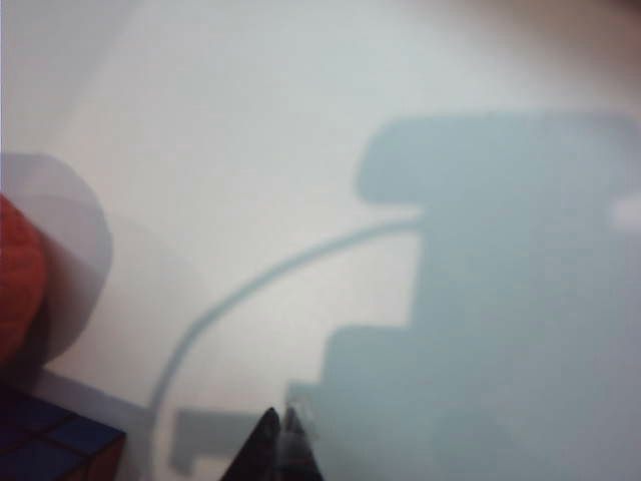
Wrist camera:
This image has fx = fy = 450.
Input: What distance is the point at (278, 122) from the camera at?
Output: 14.6 cm.
Input: So how far away from us is the point at (247, 218) in this picture?
Output: 14.8 cm.
Input: Between the point at (247, 218) and the point at (402, 399), what's the distance?
Output: 7.6 cm.
Input: Where along the depth axis is the point at (69, 199), counting from the camera?
Output: 15.5 cm.
